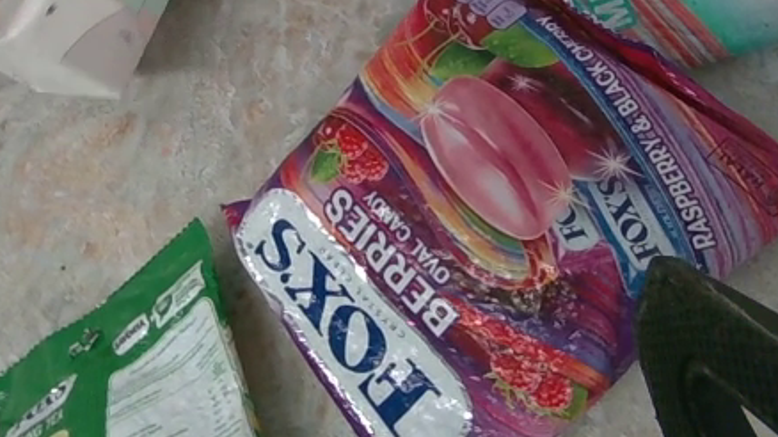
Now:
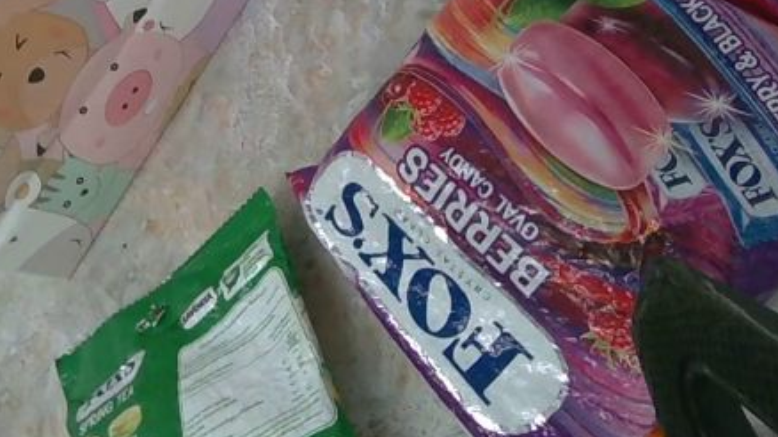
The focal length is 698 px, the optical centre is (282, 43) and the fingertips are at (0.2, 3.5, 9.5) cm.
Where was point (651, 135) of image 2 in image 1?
[554, 189]
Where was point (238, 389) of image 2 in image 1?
[164, 417]
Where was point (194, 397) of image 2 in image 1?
[121, 423]
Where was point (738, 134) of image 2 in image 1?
[630, 193]
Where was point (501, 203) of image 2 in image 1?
[417, 247]
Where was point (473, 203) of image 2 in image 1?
[391, 245]
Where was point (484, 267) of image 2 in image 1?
[399, 306]
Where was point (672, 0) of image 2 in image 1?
[579, 64]
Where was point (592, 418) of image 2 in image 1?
out of view
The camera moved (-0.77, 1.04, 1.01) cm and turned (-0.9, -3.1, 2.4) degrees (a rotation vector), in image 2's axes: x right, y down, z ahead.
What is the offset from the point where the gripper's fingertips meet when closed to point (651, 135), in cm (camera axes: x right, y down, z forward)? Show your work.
Match in image 1: (554, 189)
Lens distortion: small
Without the rotation = (554, 189) rotated by (0.9, 3.1, -2.4) degrees = (603, 168)
Shift in x = 603 − 651 = -48 px
Pixels from centre = 603 − 282 = 321 px
Depth = (focal length × move right − pixels from centre × move ahead) / shift = (698 × (-0.77) − 321 × 1.01) / (-48) = (-537.46 − 324.21) / (-48) = -861.67 / (-48) = 18.0 cm
Right of the camera = (x − centre x) × depth / focal length = (651 − 282) × 18.0 / 698 = 9.5 cm
Down from the camera = (y − centre y) × depth / focal length = (135 − 43) × 18.0 / 698 = 2.4 cm
Offset = (right, down, depth) − fingertips = (9.5, 2.4, 18.0) − (0.2, 3.5, 9.5) = (9.3, -1.1, 8.5) cm
Between the fingers? no
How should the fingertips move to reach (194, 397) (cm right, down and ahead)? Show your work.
Match in image 1: (121, 423)
Lens distortion: small
Without the rotation = (121, 423) rotated by (0.9, 3.1, -2.4) degrees = (177, 411)
Shift in x = 177 − 194 = -17 px
Pixels from centre = 177 − 282 = -105 px
Depth = (focal length × move right − pixels from centre × move ahead) / shift = (698 × (-0.77) − (-105) × 1.01) / (-17) = (-537.46 − (-106.05)) / (-17) = -431.41 / (-17) = 25.4 cm
Right of the camera = (x − centre x) × depth / focal length = (194 − 282) × 25.4 / 698 = -3.2 cm
Down from the camera = (y − centre y) × depth / focal length = (397 − 43) × 25.4 / 698 = 12.9 cm
Offset = (right, down, depth) − fingertips = (-3.2, 12.9, 25.4) − (0.2, 3.5, 9.5) = (-3.4, 9.4, 15.9) cm
Between the fingers? no
